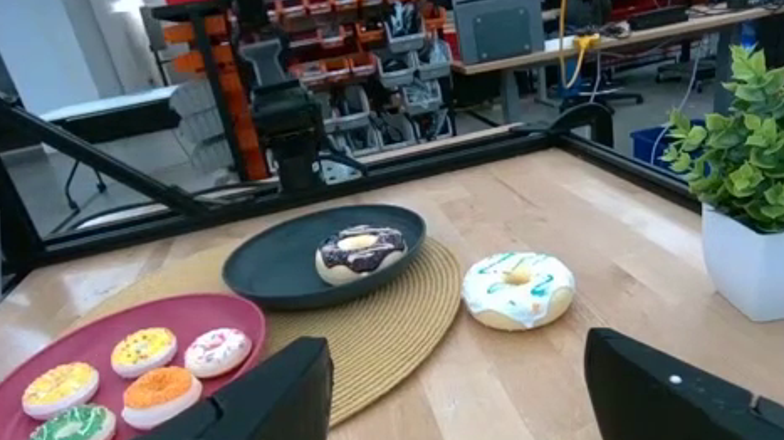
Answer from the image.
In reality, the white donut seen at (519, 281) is 8 cm wide.
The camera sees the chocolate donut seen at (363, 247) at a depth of 47 cm.
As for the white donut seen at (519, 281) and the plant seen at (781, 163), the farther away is the white donut.
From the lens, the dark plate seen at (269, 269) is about 54 cm away.
